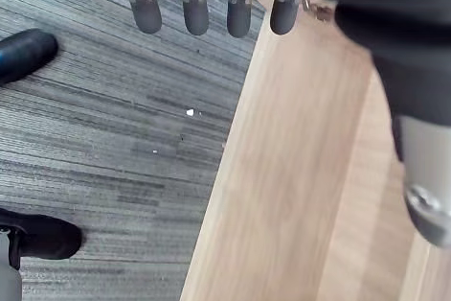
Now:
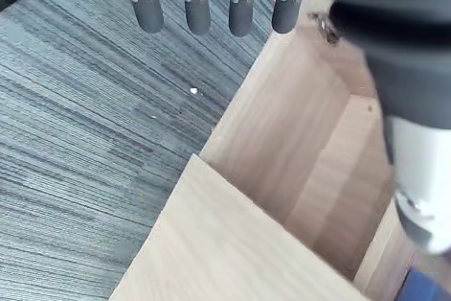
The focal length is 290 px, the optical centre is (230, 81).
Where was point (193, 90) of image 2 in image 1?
[190, 112]
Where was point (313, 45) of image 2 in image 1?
[308, 26]
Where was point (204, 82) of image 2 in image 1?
[199, 101]
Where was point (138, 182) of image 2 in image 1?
[158, 222]
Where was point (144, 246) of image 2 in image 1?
[184, 285]
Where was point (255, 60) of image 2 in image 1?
[250, 62]
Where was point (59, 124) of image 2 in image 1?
[57, 187]
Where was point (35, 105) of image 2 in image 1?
[27, 176]
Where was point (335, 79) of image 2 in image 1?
[346, 54]
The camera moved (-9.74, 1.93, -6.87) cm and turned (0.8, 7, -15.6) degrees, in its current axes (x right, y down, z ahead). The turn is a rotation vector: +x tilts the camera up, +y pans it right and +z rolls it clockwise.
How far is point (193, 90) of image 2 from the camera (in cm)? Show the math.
Match in image 1: (190, 112)
Lens distortion: small
Corrected for the turn = (190, 112) rotated by (-0.8, -7, 15.6) degrees = (146, 100)
Shift in x = 146 − 193 = -47 px
Pixels from centre = 146 − 230 = -84 px
Depth = (focal length × move right − pixels from centre × move ahead) ÷ shift = (290 × (-9.74) − (-84) × (-6.87)) ÷ (-47) = (-2824.6 − 577.08) ÷ (-47) = -3401.68 ÷ (-47) = 72.4 cm
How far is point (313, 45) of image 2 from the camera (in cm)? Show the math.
Match in image 1: (308, 26)
Lens distortion: small
Corrected for the turn = (308, 26) rotated by (-0.8, -7, 15.6) degrees = (282, 49)
Shift in x = 282 − 313 = -31 px
Pixels from centre = 282 − 230 = 52 px
Depth = (focal length × move right − pixels from centre × move ahead) ÷ shift = (290 × (-9.74) − 52 × (-6.87)) ÷ (-31) = (-2824.6 − (-357.24)) ÷ (-31) = -2467.36 ÷ (-31) = 79.6 cm
